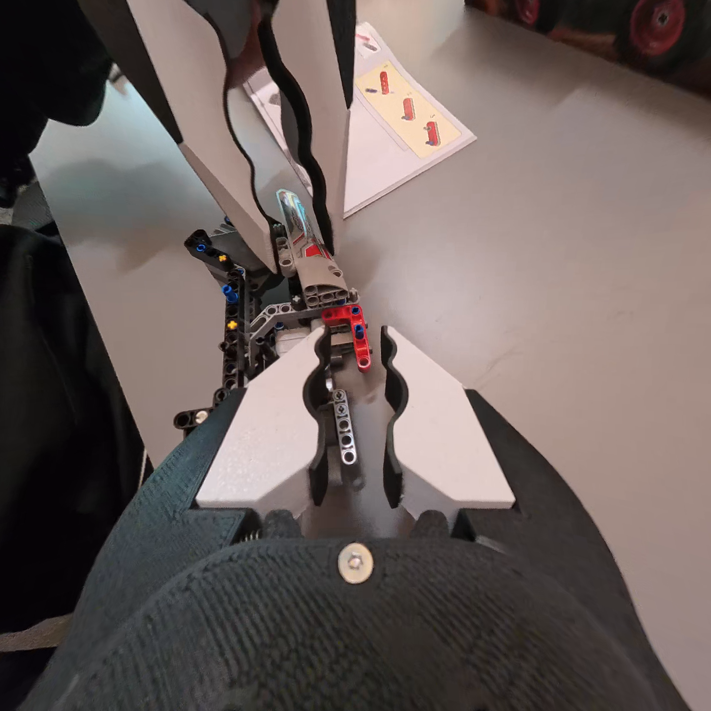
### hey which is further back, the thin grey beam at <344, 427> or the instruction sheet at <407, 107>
instruction sheet

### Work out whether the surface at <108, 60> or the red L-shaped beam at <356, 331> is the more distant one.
surface at <108, 60>

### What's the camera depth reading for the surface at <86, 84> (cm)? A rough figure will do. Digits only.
21

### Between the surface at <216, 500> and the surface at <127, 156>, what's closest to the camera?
surface at <216, 500>

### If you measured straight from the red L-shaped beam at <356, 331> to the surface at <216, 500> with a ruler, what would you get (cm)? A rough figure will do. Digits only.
11

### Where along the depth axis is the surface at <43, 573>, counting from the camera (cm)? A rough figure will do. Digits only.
23

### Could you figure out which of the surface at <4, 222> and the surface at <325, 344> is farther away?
surface at <4, 222>

